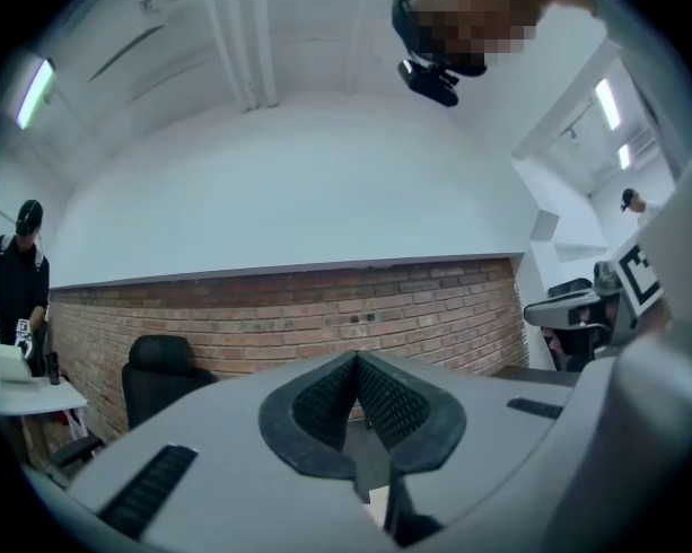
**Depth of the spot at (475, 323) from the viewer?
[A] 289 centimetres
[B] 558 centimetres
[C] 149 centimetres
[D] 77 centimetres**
[D] 77 centimetres

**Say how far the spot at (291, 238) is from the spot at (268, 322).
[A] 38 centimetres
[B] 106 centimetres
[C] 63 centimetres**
[A] 38 centimetres

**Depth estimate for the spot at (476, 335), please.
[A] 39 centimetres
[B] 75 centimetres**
[B] 75 centimetres

